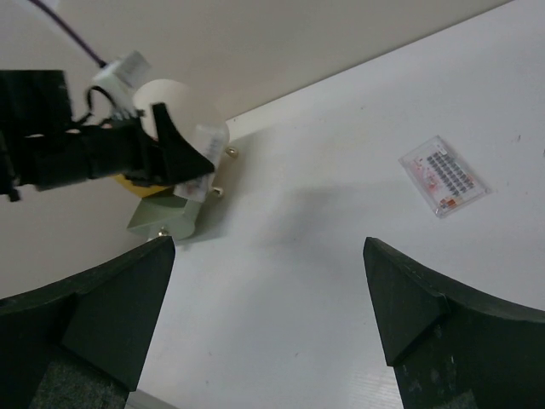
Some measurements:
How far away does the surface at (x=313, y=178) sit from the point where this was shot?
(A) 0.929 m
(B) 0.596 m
B

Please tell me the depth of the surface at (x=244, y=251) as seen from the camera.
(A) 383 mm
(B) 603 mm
B

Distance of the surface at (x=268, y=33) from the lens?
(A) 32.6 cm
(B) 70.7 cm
B

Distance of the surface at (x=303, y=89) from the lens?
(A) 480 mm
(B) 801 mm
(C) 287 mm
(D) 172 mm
B

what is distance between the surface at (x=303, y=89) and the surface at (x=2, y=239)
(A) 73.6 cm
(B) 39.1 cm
A

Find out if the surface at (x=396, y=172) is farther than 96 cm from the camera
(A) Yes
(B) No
B

